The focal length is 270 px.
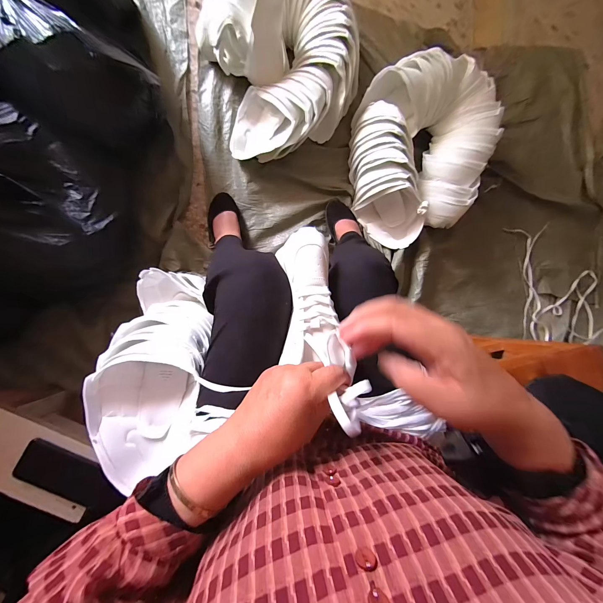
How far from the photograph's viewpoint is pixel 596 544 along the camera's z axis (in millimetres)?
211

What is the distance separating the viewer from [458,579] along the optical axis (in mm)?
159

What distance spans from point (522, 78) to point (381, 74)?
2.177 ft

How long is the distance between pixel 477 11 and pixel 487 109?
565mm

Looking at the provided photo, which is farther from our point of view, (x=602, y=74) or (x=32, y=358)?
(x=602, y=74)

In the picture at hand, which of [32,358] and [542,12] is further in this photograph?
[542,12]

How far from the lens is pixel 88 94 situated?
0.577 m

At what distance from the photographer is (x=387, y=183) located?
2.504 ft

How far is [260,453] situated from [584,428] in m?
0.497

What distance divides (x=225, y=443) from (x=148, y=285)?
18.85 inches

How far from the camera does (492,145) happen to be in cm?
75.1

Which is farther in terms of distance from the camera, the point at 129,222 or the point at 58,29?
the point at 129,222

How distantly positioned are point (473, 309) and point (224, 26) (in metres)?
1.105

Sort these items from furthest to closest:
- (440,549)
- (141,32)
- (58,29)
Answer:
(141,32)
(58,29)
(440,549)

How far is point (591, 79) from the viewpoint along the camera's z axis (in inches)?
44.02

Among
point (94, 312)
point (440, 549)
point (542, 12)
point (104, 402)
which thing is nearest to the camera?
point (440, 549)

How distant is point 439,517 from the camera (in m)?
0.190

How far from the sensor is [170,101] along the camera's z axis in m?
0.822

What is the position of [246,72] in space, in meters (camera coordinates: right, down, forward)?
(-0.155, -0.643, 0.756)

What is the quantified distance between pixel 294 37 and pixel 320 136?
29.3cm

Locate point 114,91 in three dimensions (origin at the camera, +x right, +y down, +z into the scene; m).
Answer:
(-0.428, -0.481, 0.617)

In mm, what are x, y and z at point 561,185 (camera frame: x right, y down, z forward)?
(971, -435, 1006)

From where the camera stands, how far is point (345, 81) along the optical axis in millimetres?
751
